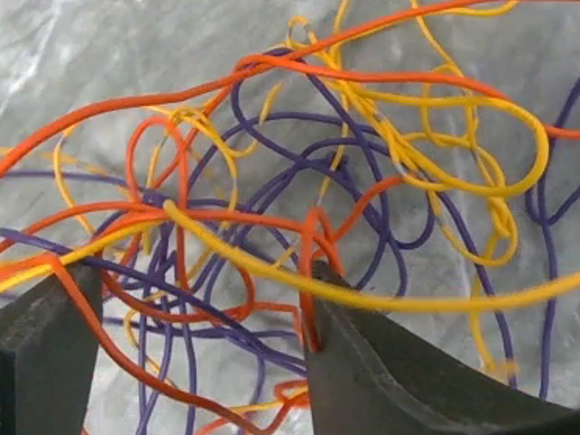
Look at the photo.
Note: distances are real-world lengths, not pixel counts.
**Measure pixel (446,139) to pixel (94,303), straight line.**
0.109 m

**Which is at a greater distance from the camera, pixel (446,139) or pixel (36,304)?**
pixel (446,139)

**Along the viewing direction, how far away is pixel (268,244)?**
0.202 m

